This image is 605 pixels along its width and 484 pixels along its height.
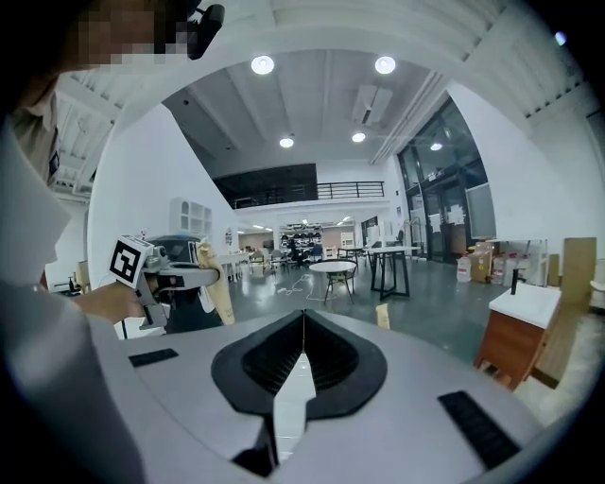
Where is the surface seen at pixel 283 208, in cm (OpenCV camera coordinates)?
(-98.2, -143.4, 635.8)

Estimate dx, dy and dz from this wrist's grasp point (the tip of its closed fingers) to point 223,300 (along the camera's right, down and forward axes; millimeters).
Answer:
(-151, 64, 137)

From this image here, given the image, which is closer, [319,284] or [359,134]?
[319,284]

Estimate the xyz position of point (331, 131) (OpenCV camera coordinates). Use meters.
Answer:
(1.250, -5.073, 5.688)

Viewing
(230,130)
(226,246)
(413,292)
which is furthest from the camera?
(230,130)

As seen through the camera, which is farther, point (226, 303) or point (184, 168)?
point (184, 168)

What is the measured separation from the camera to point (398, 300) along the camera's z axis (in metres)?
1.799

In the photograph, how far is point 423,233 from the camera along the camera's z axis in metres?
4.328

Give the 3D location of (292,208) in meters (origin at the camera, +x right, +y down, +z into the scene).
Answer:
(-0.548, -1.427, 6.348)

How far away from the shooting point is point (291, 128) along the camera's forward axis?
5539 millimetres

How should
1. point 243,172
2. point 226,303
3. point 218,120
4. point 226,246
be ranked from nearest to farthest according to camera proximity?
point 226,303 → point 226,246 → point 218,120 → point 243,172

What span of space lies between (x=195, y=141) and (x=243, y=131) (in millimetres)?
2833

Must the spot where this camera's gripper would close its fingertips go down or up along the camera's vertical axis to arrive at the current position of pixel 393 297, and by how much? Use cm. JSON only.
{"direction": "down", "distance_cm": 85.0}

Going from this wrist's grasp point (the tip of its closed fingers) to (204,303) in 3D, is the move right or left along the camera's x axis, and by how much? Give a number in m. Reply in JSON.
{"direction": "left", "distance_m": 1.036}

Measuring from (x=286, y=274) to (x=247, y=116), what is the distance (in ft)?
21.907

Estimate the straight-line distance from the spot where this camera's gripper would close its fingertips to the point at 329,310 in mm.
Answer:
1957

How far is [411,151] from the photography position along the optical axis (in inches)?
171.19

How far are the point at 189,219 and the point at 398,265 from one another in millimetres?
5823

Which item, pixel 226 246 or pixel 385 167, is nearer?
pixel 226 246

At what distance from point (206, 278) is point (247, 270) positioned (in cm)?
552.7

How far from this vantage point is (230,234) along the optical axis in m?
4.171

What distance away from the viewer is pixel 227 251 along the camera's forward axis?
12.765ft

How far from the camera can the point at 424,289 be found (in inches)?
77.51

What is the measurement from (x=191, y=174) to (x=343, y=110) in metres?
5.821

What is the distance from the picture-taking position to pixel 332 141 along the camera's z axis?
631.8 cm

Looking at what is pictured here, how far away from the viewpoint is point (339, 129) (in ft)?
17.900

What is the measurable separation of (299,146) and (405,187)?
537.9 cm
